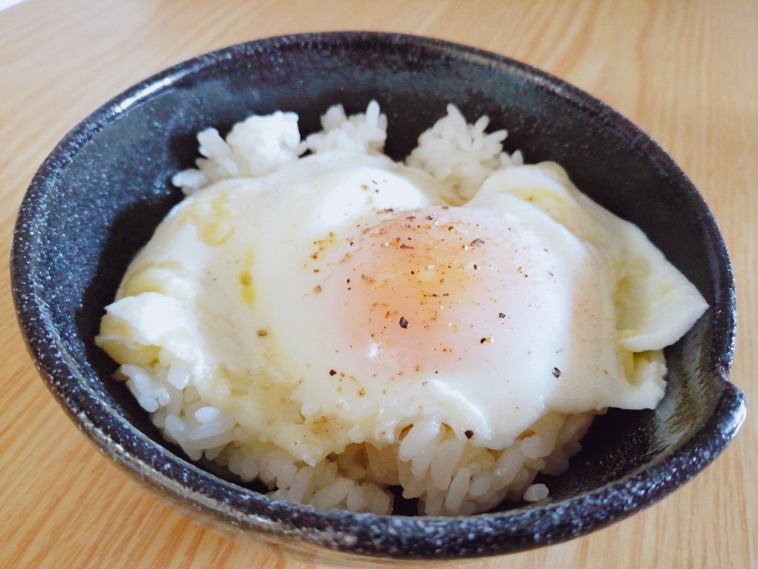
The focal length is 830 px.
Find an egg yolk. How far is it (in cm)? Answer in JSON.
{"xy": [436, 289], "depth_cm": 16.4}
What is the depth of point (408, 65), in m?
0.211
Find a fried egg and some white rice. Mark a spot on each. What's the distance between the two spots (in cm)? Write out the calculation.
Fried egg: at (398, 305), depth: about 16.3 cm
White rice: at (419, 442), depth: about 15.0 cm
Gap across the image: about 2.4 cm
Depth gap = 16.3 - 15.0 = 1.3 cm
Straight-line distance = sqrt(gap across the image^2 + depth gap^2) = sqrt(2.4^2 + 1.3^2) = 2.7 cm
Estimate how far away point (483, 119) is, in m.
0.212
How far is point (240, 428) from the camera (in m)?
0.159
